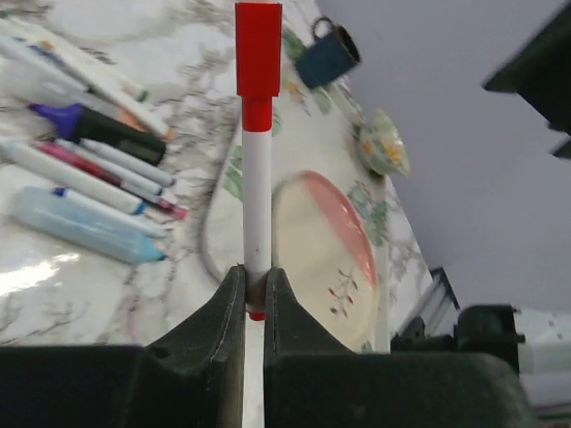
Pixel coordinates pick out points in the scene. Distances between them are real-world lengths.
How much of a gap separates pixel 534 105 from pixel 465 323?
0.312 metres

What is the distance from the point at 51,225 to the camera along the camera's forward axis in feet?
0.801

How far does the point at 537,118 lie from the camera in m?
0.695

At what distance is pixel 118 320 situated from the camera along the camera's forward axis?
0.261 metres

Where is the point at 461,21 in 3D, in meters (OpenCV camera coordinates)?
(0.312, -0.341, 0.731)

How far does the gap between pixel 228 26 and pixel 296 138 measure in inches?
6.37

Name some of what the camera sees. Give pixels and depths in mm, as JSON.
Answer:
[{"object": "small flowered bowl", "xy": [383, 142], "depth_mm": 642}, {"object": "white-barrelled pen", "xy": [256, 199], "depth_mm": 126}, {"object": "red cap", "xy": [257, 62], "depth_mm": 106}, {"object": "dark mug", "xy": [326, 54], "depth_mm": 577}]

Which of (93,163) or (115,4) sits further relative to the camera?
(115,4)

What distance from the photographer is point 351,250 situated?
51.9 cm

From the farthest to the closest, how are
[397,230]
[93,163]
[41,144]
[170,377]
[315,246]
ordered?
[397,230], [315,246], [93,163], [41,144], [170,377]

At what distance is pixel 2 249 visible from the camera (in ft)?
0.728

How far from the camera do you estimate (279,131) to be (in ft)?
1.645

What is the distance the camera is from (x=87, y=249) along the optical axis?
26.1 centimetres

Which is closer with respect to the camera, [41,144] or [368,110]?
[41,144]

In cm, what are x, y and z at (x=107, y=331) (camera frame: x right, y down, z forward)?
(-11.3, 7.5, 25.3)

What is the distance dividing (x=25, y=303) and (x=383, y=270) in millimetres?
459

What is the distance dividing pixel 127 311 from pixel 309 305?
19.5 centimetres

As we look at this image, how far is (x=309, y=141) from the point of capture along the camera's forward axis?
556 millimetres
